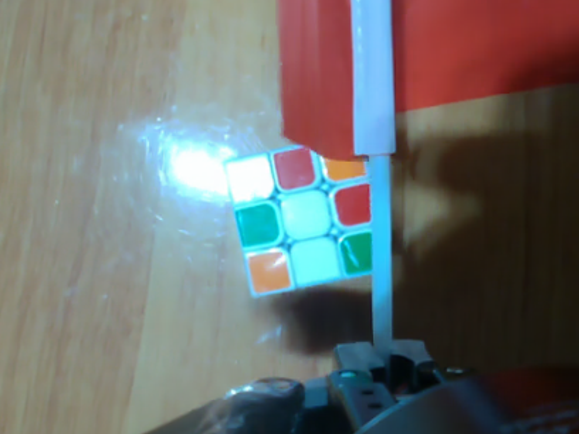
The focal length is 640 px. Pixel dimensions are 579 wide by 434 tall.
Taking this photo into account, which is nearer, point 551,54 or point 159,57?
point 551,54

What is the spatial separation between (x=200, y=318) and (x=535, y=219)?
16.2cm

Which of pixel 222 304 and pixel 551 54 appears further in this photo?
pixel 222 304

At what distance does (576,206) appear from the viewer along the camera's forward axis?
0.299 meters

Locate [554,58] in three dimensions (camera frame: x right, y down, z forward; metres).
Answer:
(0.110, -0.066, 0.272)

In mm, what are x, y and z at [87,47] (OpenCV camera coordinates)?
(-95, -80, 300)

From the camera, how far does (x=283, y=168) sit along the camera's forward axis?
244mm

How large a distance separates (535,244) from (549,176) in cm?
3.2

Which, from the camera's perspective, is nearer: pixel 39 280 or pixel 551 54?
pixel 551 54

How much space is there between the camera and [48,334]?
1.005 ft

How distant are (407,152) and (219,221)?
94 mm

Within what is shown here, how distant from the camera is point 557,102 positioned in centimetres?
29.6

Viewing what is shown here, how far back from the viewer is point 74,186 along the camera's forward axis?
303 mm

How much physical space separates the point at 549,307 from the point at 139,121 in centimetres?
20.9

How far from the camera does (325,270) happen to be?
0.247 m

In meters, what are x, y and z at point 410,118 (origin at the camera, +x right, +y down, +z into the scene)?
(0.056, -0.045, 0.298)

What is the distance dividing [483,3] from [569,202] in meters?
0.099

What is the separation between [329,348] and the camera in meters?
0.304

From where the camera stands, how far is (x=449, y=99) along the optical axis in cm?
29.2

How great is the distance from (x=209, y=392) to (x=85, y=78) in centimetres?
16.0

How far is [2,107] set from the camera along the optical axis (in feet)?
0.990
